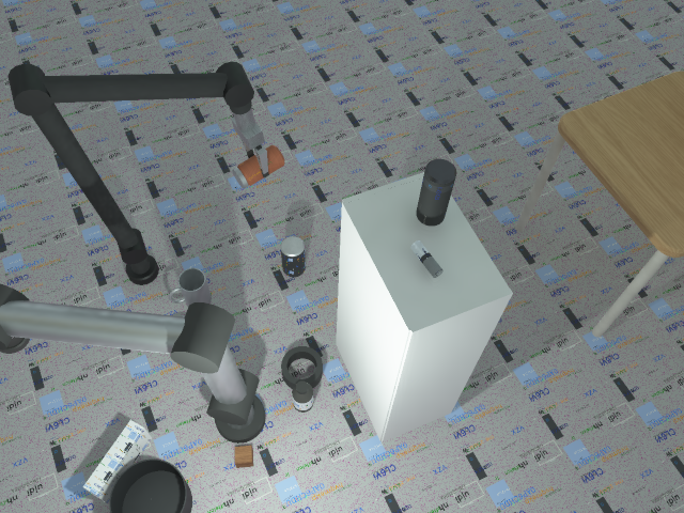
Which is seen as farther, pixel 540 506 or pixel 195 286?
pixel 195 286

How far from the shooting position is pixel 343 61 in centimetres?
235.9

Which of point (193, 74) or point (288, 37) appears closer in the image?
point (193, 74)

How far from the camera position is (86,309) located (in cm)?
130.3

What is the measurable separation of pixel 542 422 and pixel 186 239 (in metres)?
1.10

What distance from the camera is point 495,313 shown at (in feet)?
3.96

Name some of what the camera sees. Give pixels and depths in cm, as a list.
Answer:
- block [244, 456]: 160.3 cm
- bottle [302, 397]: 162.9 cm
- can [435, 191]: 113.0 cm

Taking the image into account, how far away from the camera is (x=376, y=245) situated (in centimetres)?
119.8

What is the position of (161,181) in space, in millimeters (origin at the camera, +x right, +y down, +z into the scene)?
(-555, -232, 2070)

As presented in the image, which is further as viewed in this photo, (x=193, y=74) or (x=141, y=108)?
(x=141, y=108)

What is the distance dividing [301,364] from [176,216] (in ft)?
1.99

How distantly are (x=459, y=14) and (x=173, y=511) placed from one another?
194.9 cm

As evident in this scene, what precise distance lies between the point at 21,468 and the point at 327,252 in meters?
0.96

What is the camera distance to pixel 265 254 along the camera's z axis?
6.372ft

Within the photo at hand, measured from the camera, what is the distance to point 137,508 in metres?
1.57

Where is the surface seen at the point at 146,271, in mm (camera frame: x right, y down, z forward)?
(-541, 43, 1863)

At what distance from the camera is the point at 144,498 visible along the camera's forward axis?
158.4 centimetres

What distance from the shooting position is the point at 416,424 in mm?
1662
